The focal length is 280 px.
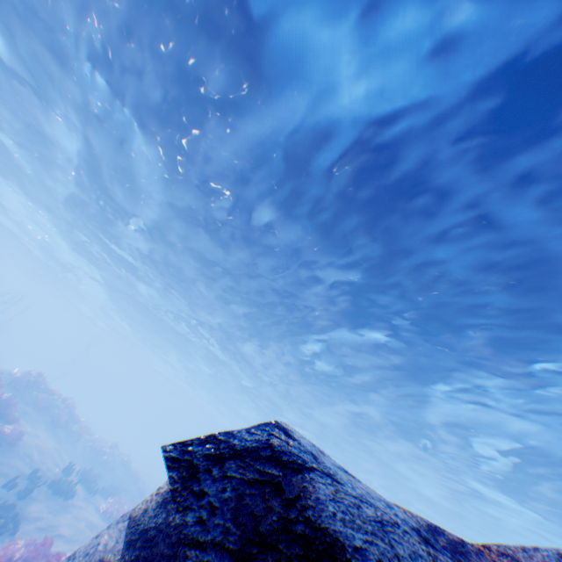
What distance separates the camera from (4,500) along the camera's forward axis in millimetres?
12016

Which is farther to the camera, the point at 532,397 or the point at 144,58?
the point at 532,397

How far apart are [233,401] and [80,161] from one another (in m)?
39.0

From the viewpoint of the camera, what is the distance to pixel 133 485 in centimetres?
2430

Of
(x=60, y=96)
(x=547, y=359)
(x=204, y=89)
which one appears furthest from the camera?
(x=60, y=96)

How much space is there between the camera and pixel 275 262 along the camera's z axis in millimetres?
13500

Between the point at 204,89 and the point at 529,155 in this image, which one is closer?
the point at 529,155

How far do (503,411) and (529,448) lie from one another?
135 inches

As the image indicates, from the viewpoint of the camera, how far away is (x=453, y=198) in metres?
7.64

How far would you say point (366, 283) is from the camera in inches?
454

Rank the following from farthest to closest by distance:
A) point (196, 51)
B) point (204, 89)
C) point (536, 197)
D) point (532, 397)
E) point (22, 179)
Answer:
1. point (22, 179)
2. point (532, 397)
3. point (204, 89)
4. point (196, 51)
5. point (536, 197)

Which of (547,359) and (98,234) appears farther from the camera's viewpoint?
(98,234)

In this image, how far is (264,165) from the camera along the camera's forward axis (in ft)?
32.3

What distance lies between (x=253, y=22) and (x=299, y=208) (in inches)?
208

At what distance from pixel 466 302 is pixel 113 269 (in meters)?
27.7

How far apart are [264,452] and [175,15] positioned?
35.2 feet

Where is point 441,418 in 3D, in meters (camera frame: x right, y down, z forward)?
(9.35, 8.02, 16.39)

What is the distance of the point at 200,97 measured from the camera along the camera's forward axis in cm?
917

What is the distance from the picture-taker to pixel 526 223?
23.7 feet

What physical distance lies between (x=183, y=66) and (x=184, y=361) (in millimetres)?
38280

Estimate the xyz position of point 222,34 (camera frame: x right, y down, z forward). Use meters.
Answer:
(-1.57, -6.61, 7.54)

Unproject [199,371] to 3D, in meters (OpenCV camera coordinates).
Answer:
(-11.78, 13.18, 40.75)

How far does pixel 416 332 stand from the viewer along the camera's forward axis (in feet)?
39.9
